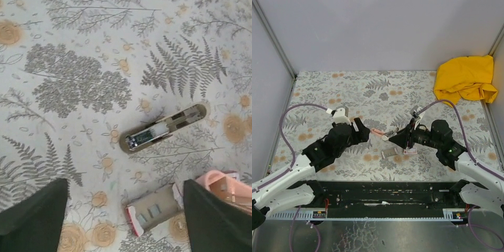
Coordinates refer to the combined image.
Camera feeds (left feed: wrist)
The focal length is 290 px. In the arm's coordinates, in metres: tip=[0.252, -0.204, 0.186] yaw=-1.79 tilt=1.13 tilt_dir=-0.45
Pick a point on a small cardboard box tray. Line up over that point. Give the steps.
Small cardboard box tray: at (153, 208)
Where the gripper would land: (54, 197)
Offset right in the picture: about 0.117 m
Offset up in the picture: about -0.012 m
Picture right, in the arm's axes = (cos(yaw), sin(yaw)) = (cos(-1.79), sin(-1.79)) = (-0.217, -0.976)
Picture up, in the arm's axes = (-sin(yaw), cos(yaw)) = (0.976, -0.217)
Move = offset right * picture right + offset up * picture up = 0.117 * (-0.217, -0.976) + (-0.012) * (0.976, -0.217) = (-0.037, -0.112) m
Target = tip + move = (0.252, -0.204) + (-0.037, -0.112) = (0.215, -0.316) m
Distance to move = sqrt((-0.037)^2 + (-0.112)^2) = 0.118 m
Lined up before the move (within 0.02 m)? 0.118 >= 0.02, so no
